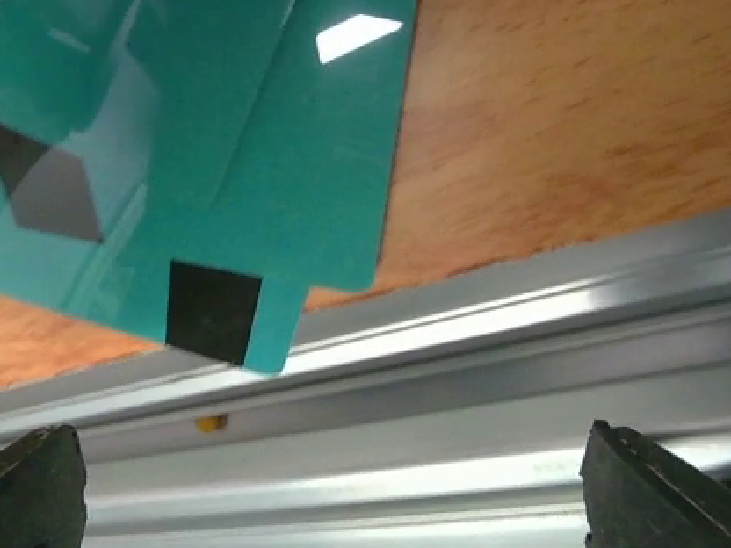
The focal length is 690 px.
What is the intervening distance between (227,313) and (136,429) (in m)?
0.081

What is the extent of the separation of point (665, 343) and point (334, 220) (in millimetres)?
60

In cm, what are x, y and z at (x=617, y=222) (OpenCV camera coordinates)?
(2.7, -0.6, 7.6)

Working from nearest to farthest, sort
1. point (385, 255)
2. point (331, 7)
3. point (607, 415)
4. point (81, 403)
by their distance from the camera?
point (331, 7) < point (385, 255) < point (607, 415) < point (81, 403)

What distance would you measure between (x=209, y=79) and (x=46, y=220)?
0.118ft

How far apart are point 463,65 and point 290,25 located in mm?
17

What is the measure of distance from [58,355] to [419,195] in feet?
0.242

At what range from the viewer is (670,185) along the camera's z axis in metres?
0.071

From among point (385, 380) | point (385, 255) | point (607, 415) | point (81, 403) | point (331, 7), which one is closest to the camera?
point (331, 7)

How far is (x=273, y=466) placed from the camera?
0.455ft

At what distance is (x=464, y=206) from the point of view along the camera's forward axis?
77mm

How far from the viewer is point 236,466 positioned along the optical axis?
14.3cm

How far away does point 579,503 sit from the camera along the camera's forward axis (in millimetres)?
121

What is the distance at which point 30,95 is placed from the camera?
0.238 feet

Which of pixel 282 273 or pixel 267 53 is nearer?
pixel 267 53

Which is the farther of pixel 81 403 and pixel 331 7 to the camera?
pixel 81 403

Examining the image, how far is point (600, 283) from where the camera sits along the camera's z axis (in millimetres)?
108

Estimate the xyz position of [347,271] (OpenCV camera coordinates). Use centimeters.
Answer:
(-0.2, 0.0, 8.7)

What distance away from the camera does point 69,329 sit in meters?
0.109

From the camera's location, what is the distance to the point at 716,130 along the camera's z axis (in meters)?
0.066

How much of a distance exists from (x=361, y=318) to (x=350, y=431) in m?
0.023

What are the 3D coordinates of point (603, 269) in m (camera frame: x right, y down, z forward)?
(0.035, -0.001, 0.105)
